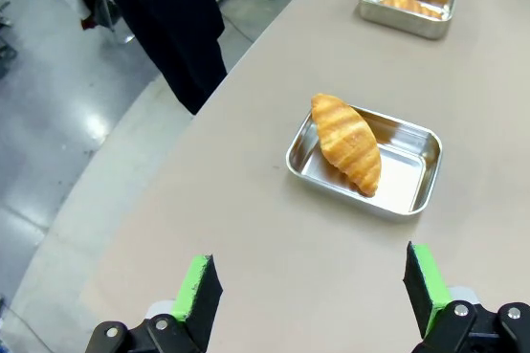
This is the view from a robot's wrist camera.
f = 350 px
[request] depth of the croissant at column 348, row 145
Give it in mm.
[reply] 424 mm
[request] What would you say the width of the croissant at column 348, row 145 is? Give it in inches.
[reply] 2.7 in
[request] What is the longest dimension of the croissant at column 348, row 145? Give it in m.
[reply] 0.126 m
